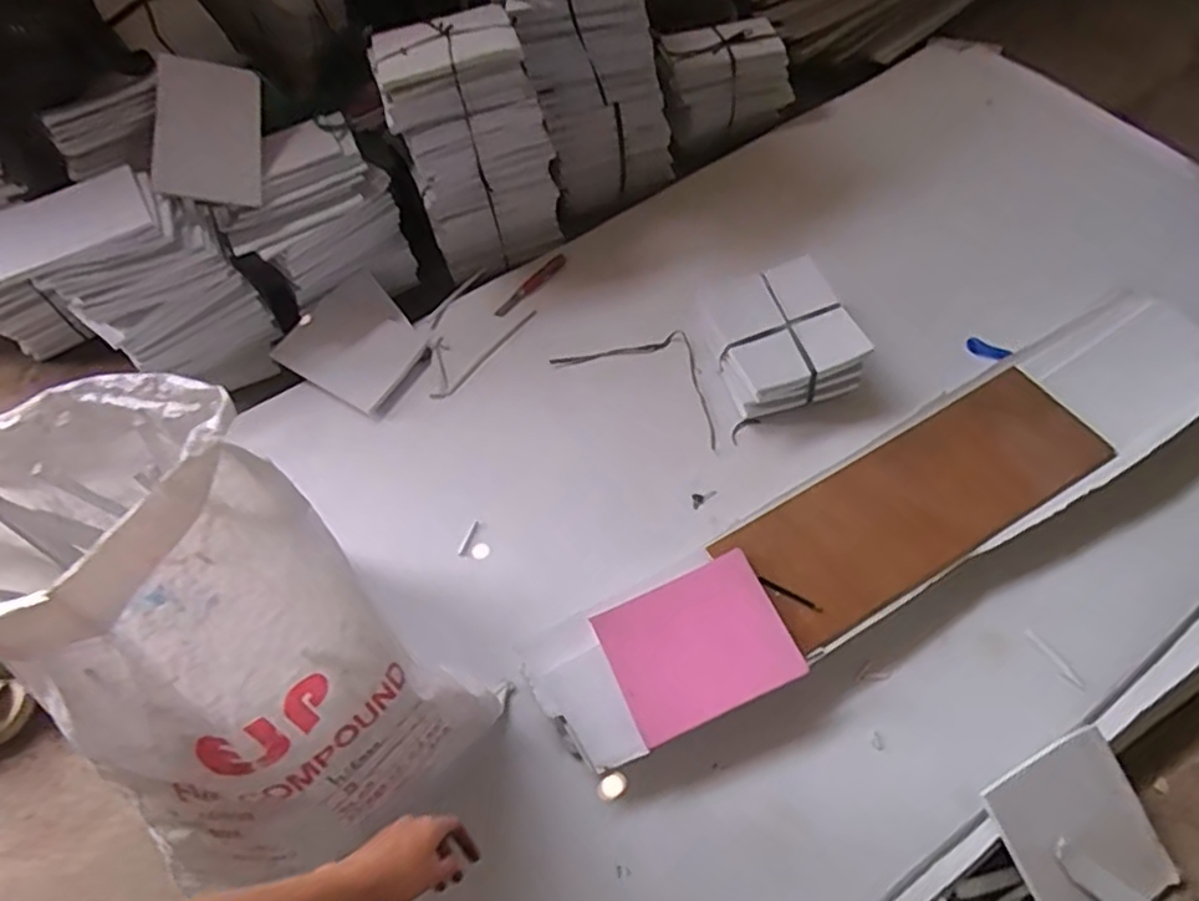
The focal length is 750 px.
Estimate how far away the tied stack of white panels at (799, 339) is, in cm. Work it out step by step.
Edge pixels: (718, 370), (856, 322)
True size across the line of sight ≈ 28.5 cm
Size in the image = √((856 - 718)² + (370 - 322)²) = 146 px
Depth = focal length × true size / size in the image = 750 × 28.5 / 146 = 146.4 cm
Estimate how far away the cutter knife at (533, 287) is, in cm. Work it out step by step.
Edge pixels: (495, 316), (564, 255)
True size across the line of sight ≈ 20.2 cm
Size in the image = √((564 - 495)² + (316 - 255)²) = 92 px
Depth = focal length × true size / size in the image = 750 × 20.2 / 92 = 164.7 cm
